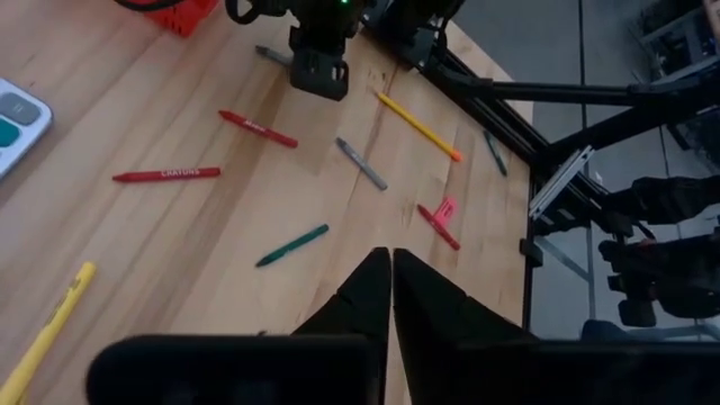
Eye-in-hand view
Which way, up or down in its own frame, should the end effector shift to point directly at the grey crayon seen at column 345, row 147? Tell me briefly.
You'd move down.
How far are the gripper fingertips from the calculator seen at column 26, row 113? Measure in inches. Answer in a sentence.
From the fingertips, the distance to the calculator seen at column 26, row 113 comes to 12.6 inches.
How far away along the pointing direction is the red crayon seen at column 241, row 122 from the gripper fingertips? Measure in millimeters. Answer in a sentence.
The forward distance from the fingertips along the gripper's axis to the red crayon seen at column 241, row 122 is 290 millimeters.
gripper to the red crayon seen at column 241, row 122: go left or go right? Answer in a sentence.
With the gripper as reference, the red crayon seen at column 241, row 122 sits to the left.
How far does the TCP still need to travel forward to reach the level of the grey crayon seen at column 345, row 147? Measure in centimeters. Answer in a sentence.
The along-axis distance from the fingertips to the grey crayon seen at column 345, row 147 works out to 35.0 centimeters.
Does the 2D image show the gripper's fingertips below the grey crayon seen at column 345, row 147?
Yes.
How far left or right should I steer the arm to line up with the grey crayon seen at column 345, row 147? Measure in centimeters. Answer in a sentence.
The lateral shift required before the jaws line up with the grey crayon seen at column 345, row 147 is 3.2 centimeters to the left.
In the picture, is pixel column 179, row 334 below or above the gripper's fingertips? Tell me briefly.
Pixel column 179, row 334 appears below the gripper's fingertips in the picture.
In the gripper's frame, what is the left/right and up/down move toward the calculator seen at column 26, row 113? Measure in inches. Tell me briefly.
Go 10.3 inches to the left and 1.1 inches up.
